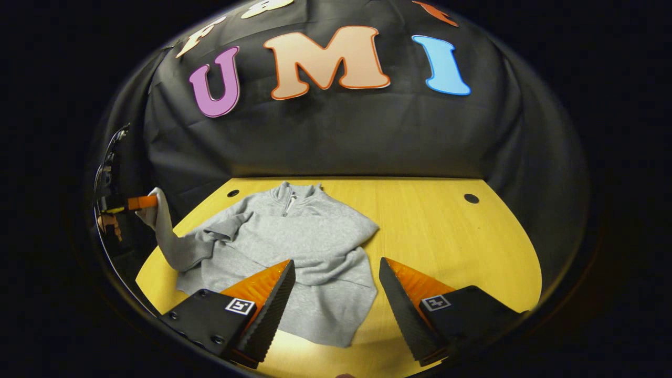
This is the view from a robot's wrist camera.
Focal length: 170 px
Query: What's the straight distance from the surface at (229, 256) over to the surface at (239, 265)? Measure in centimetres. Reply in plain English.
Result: As the crow flies, the surface at (229, 256) to the surface at (239, 265) is 4.2 cm.
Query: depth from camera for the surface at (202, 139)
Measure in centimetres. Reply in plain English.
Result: The surface at (202, 139) is at a depth of 53.3 cm.
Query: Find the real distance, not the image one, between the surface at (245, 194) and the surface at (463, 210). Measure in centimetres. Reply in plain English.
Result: Measured point to point, the surface at (245, 194) and the surface at (463, 210) are 74.7 cm apart.
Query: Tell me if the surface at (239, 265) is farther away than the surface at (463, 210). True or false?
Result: False
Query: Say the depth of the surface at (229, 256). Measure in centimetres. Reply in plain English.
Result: The picture puts the surface at (229, 256) at a depth of 31.5 cm.
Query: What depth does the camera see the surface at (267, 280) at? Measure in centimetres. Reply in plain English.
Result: The estimated depth of the surface at (267, 280) from the camera is 10.0 cm.
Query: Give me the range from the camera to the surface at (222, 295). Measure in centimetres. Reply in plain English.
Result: The surface at (222, 295) appears at a camera distance of 6.3 cm.
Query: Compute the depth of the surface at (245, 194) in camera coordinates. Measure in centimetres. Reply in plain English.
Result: The estimated depth of the surface at (245, 194) from the camera is 58.7 cm.
